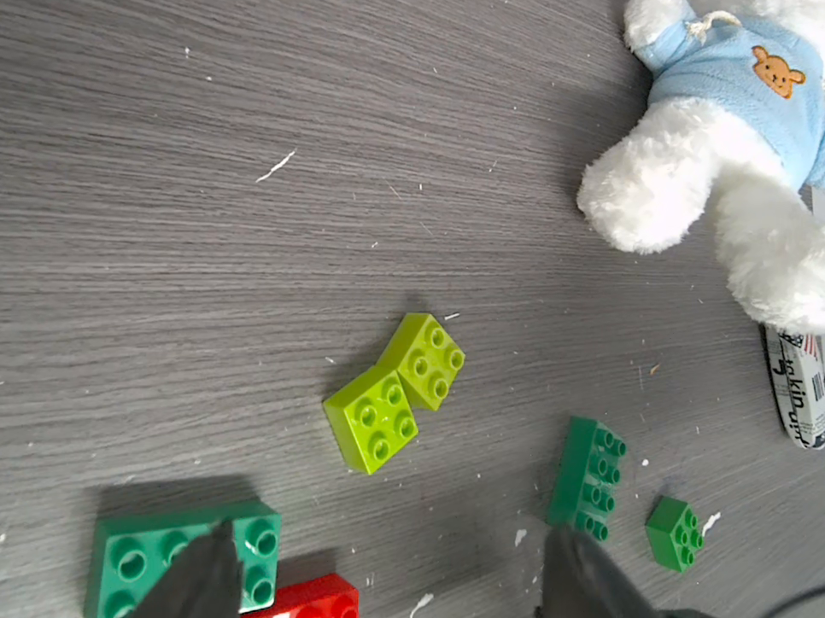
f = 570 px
To bring the lime square brick at (368,411) over to the orange bear-face badge, does the robot need to move it down or up in the image?
Answer: up
Horizontally in the photo, is the path from the lime square brick at (368,411) to the orange bear-face badge to the right or to the left?
Answer: right
Camera-relative depth: does the orange bear-face badge move closer or farther to get to the lime square brick at (368,411)?
Answer: closer
